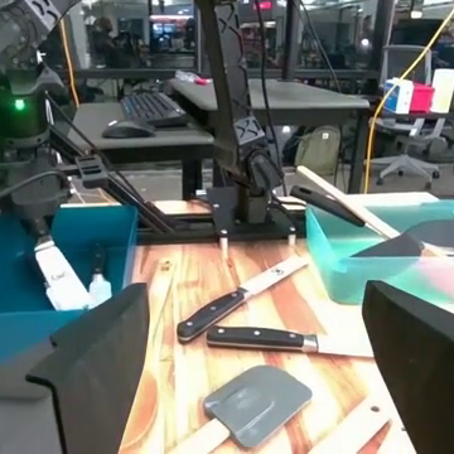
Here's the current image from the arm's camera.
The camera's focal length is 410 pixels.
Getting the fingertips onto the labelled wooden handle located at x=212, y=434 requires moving 22 mm to the left, 211 mm down and 147 mm forward.
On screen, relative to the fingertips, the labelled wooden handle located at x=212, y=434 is lower.
